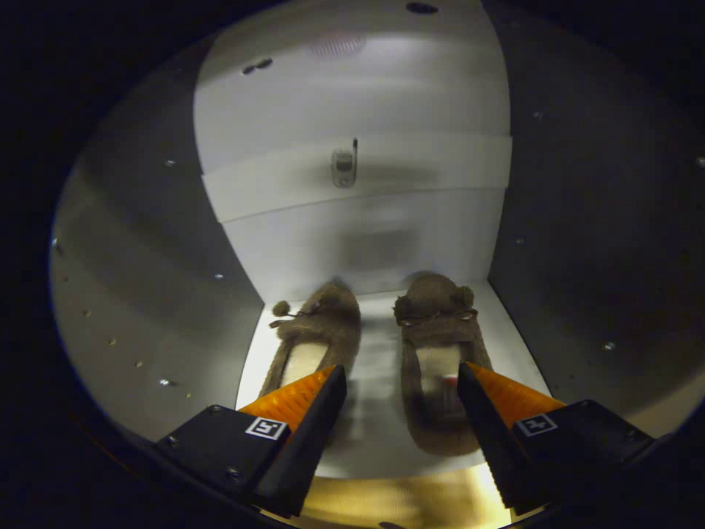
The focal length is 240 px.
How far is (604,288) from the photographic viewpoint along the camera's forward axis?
0.298 ft

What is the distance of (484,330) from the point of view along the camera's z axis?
23.4 cm

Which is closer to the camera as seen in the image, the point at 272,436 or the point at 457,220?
the point at 272,436

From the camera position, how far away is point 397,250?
0.282 m

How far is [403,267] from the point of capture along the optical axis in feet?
0.988

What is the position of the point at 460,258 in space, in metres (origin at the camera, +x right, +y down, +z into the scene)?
(0.138, -0.009, 0.288)

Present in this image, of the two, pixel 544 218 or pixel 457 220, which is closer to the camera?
pixel 544 218

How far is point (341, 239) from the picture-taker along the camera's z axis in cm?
26.9

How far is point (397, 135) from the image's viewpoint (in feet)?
0.616

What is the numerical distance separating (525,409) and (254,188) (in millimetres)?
282

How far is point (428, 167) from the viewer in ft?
0.679

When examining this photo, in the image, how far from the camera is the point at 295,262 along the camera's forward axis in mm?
295

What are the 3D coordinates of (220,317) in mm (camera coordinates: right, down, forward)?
(-151, 64, 235)

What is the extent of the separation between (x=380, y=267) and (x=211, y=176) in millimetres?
238

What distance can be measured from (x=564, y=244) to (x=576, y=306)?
58 millimetres

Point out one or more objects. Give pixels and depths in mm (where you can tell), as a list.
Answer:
- back panel (359,242): 272 mm
- shoe cabinet (587,242): 105 mm
- cabinet floor (377,411): 182 mm
- lighter horizontal band (366,176)

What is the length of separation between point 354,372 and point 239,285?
187 mm

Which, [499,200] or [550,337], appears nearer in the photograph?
[550,337]
